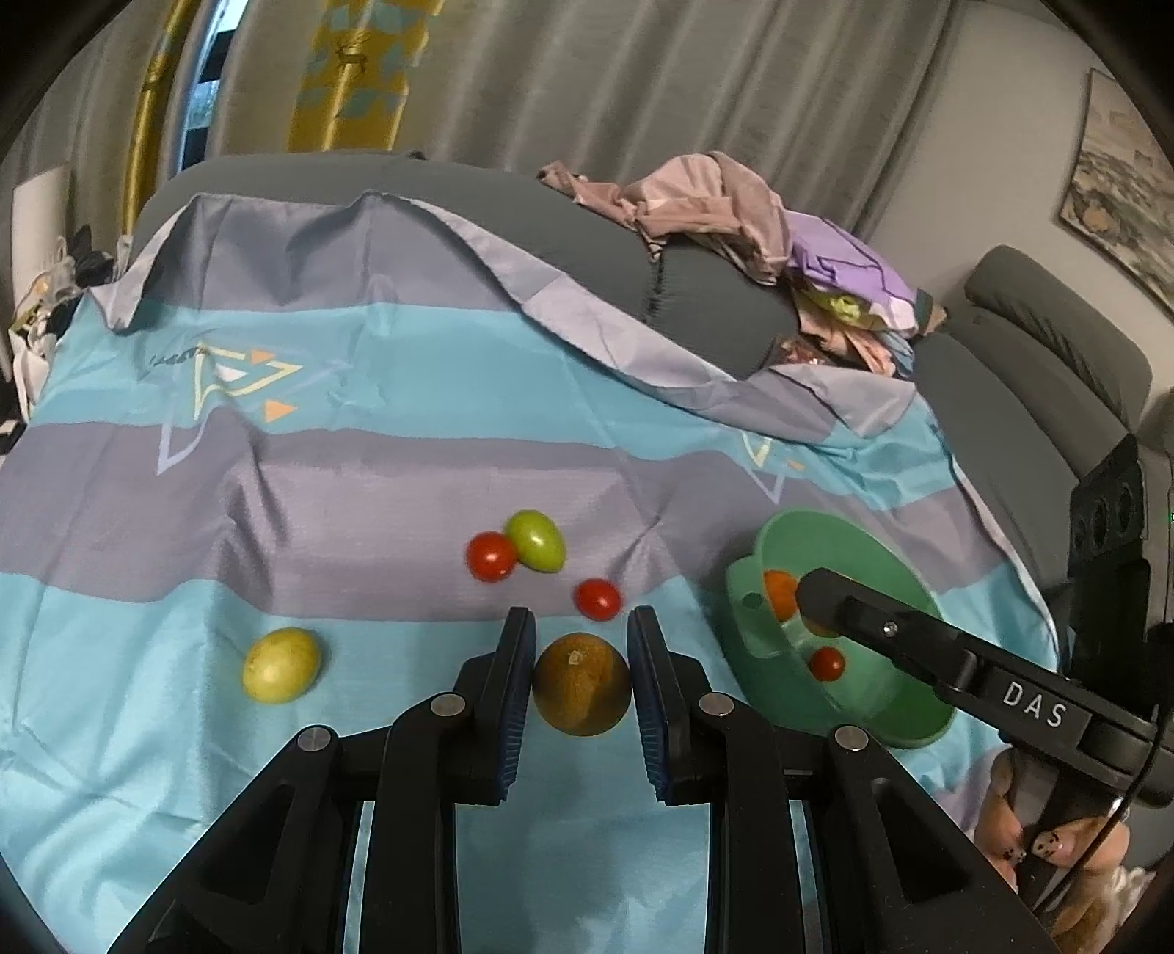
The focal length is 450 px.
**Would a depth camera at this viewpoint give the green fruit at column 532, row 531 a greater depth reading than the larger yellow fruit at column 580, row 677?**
yes

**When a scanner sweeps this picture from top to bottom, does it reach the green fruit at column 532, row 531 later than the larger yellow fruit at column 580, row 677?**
no

